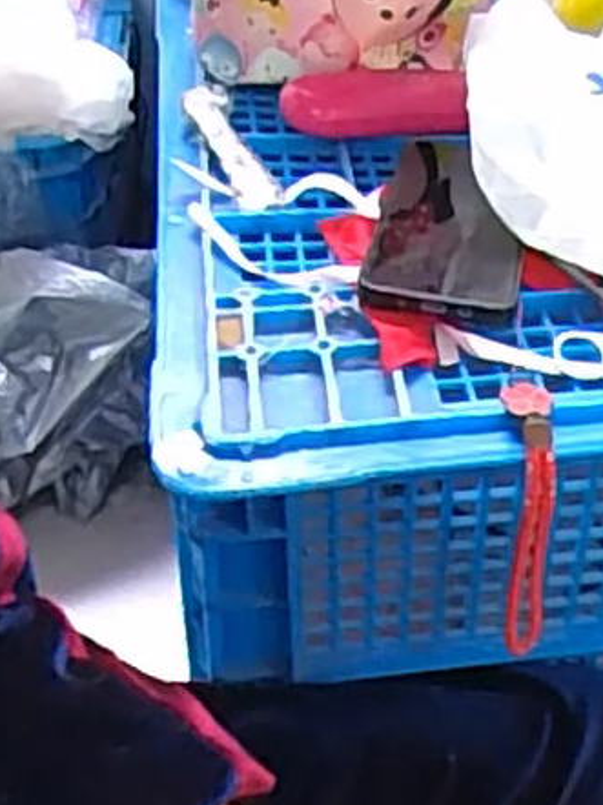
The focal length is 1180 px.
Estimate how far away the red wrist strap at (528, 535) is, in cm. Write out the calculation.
Endpoints: (526, 381), (528, 653)
Physical span ~ 12.8 cm
Apparent span = sqrt((528 - 526)**2 + (653 - 381)**2) = 272 px
Distance = focal length * physical span / apparent span = 1180 * 12.8 / 272 = 55.5 cm
